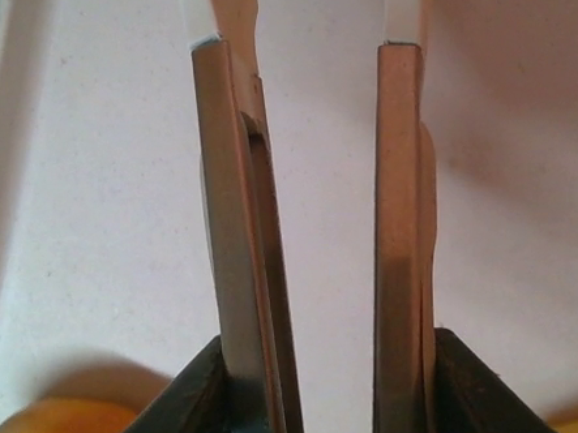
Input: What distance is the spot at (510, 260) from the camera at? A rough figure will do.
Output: 16 centimetres
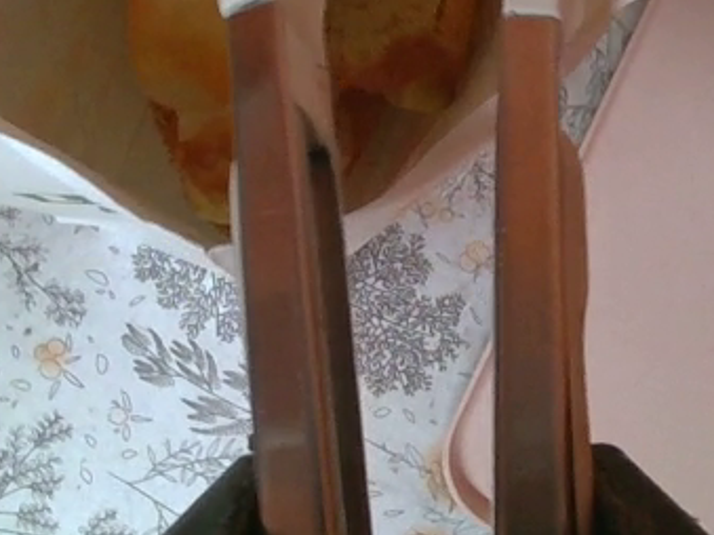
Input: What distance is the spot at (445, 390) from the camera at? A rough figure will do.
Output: 37 centimetres
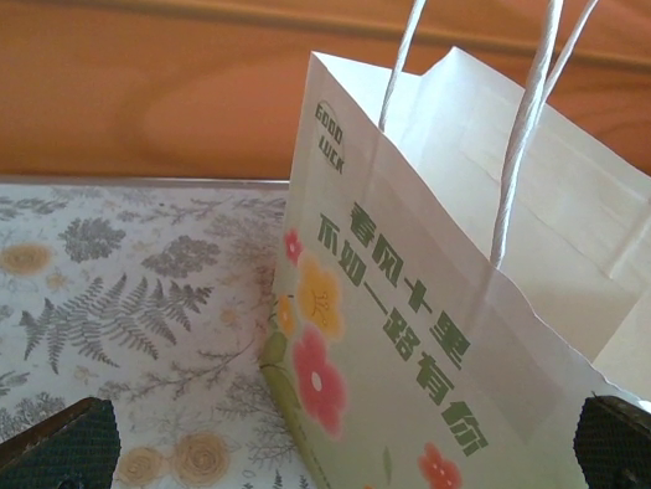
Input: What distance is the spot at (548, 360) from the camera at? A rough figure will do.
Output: 13 centimetres
